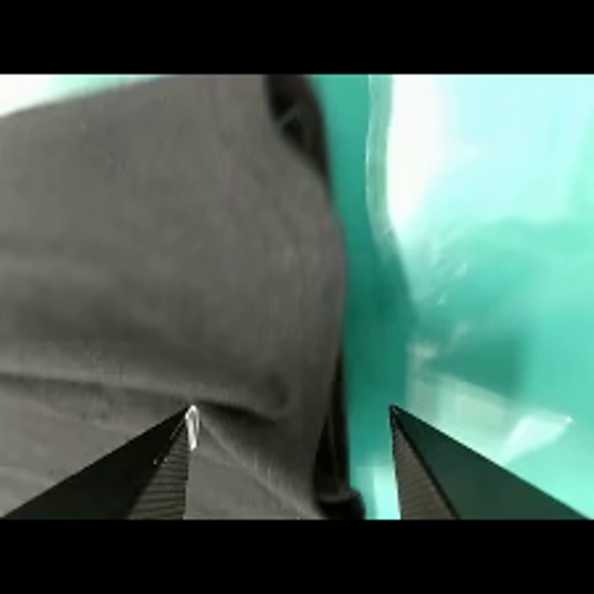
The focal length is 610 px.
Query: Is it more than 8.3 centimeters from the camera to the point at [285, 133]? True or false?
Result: true
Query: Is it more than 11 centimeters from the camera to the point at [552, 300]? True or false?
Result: true
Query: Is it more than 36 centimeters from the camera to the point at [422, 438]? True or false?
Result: false
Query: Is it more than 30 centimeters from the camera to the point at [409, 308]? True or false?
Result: false
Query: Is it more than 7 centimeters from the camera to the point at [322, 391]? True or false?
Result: true
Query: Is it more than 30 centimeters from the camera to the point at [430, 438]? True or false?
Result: false
